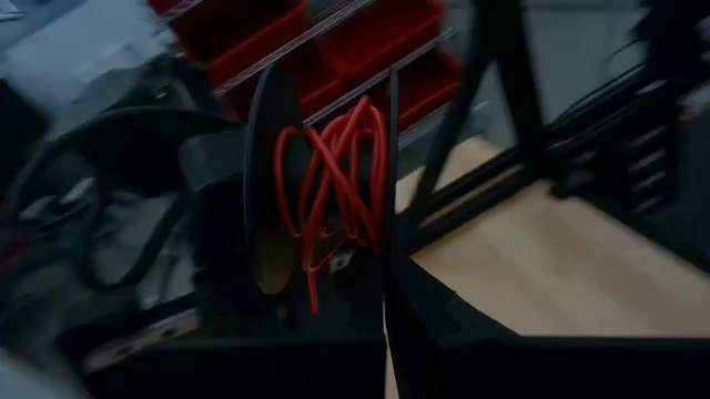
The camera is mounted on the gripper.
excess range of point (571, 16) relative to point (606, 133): 204.6 centimetres.
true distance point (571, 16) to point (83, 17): 416.4 centimetres.
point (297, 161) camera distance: 11.8 centimetres.
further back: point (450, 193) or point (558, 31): Point (558, 31).
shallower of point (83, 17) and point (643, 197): Point (643, 197).
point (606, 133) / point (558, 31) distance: 249.4 centimetres.
